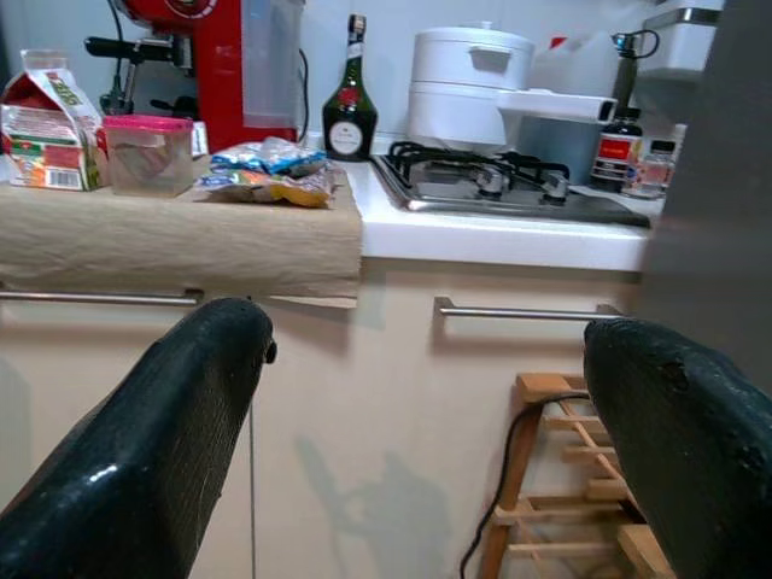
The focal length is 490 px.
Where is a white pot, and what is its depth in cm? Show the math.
Pixel: (460, 54)
Opposite edges: (415, 51), (531, 62)
Size in the image = √((531 - 415)² + (62 - 51)²) = 117 px
Physical size ≈ 17.7 cm
Distance from the camera = focal length · physical size / size in the image = 490 · 17.7 / 117 = 74.1 cm
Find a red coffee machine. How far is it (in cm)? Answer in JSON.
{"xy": [237, 45], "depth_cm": 68.9}
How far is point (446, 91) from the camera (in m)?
0.727
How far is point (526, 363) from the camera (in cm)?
52.8
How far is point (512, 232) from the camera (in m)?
0.464
